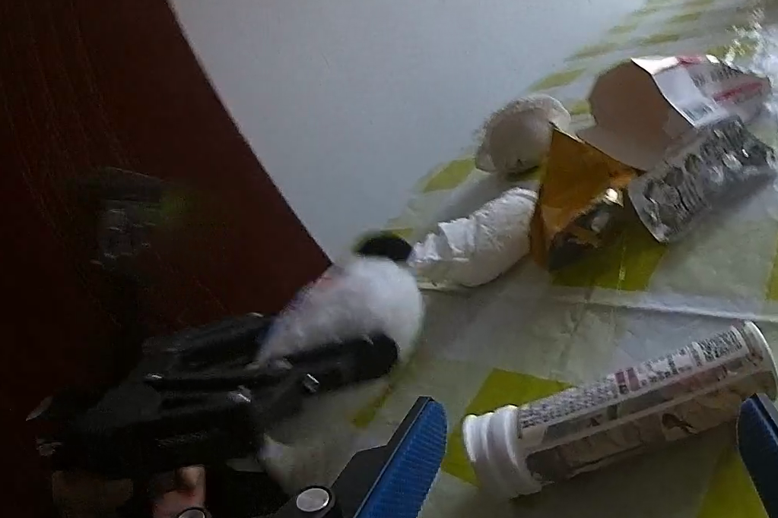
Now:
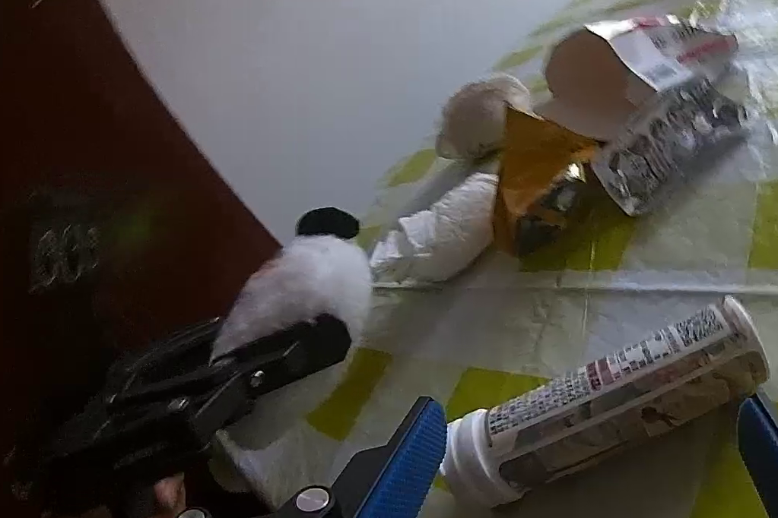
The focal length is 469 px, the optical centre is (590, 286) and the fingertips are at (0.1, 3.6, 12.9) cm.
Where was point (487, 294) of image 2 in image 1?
[518, 303]
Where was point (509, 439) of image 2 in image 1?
[538, 433]
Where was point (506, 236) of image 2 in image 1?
[541, 250]
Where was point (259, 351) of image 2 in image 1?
[314, 357]
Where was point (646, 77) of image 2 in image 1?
[685, 113]
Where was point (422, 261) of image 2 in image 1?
[459, 266]
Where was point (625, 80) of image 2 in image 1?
[665, 114]
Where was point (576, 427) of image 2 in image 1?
[602, 427]
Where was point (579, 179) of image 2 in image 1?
[617, 203]
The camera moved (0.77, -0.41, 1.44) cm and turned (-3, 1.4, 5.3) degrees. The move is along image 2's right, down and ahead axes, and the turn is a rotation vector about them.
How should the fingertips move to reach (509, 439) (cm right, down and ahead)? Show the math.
In image 1: (538, 433)
Lens distortion: too large to triangulate
Depth by eye ≈ 12.9 cm
Right of the camera ≈ -2.4 cm
Down from the camera ≈ 4.4 cm
From the fingertips = (right, down, depth) - fingertips = (-2.4, 4.4, 12.9) - (0.1, 3.6, 12.9) = (-2.5, 0.8, 0.0) cm
Between the fingers? maybe
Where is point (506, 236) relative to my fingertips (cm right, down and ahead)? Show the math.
In image 1: (541, 250)
Lens distortion: small
Corrected for the turn = (541, 250) rotated by (3, -1.4, -5.3) degrees = (525, 230)
Parallax in x = 525 - 506 = 19 px
Pixels from centre = 525 - 590 = -65 px
Depth = (focal length · move right - pixels from centre · move ahead) / parallax = (469 · 0.77 - (-65) · 1.44) / 19 = (361.13 - (-93.6)) / 19 = 454.73 / 19 = 23.9 cm
Right of the camera = (x - centre x) · depth / focal length = (506 - 590) · 23.9 / 469 = -4.3 cm
Down from the camera = (y - centre y) · depth / focal length = (236 - 286) · 23.9 / 469 = -2.5 cm
From the fingertips = (right, down, depth) - fingertips = (-4.3, -2.5, 23.9) - (0.1, 3.6, 12.9) = (-4.4, -6.1, 11.0) cm
Between the fingers? no
